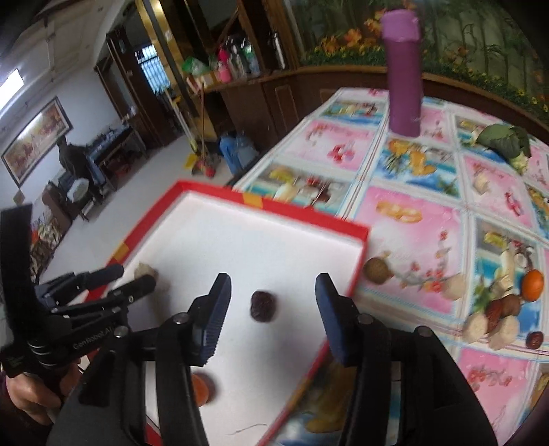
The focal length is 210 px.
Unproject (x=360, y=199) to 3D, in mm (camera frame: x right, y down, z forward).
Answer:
(102, -31, 227)

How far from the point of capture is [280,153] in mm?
315

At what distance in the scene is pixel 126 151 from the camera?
312.1 centimetres

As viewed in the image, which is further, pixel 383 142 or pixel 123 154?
pixel 123 154

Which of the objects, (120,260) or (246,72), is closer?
(120,260)

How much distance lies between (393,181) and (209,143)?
83.14 inches

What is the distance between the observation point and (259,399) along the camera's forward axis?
0.390 ft

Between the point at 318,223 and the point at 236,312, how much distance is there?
0.358 feet

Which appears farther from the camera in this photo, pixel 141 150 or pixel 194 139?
pixel 141 150

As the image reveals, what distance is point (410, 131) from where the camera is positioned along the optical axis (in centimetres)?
27.5

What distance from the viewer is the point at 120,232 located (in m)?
1.811

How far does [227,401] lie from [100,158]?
3574 millimetres

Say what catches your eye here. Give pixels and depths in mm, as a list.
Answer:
- purple flask [403,72]: 206 mm
- orange [202,384]: 120 mm
- brown ball [377,270]: 150 mm
- red-rimmed white tray [309,213]: 192 mm
- dark red date [263,306]: 154 mm

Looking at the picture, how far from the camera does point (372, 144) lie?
29.2cm

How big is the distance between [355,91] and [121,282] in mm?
634

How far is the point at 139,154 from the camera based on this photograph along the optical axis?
3.286 metres

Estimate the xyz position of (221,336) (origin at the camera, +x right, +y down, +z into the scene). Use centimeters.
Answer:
(-4.3, 9.2, 15.7)

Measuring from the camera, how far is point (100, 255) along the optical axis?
5.508ft
